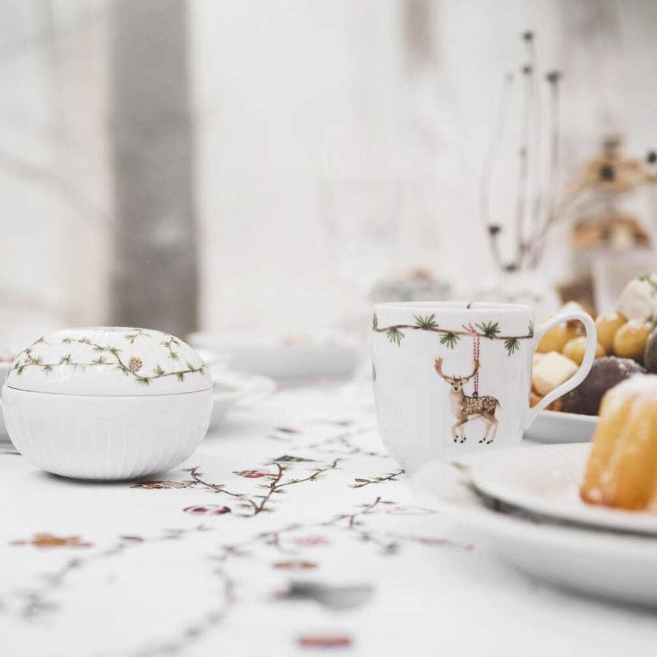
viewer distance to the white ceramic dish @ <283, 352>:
43.1 in
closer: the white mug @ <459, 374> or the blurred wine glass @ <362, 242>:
the white mug
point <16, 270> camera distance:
62.1 in
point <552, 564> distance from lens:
20.4 in
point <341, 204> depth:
48.5 in
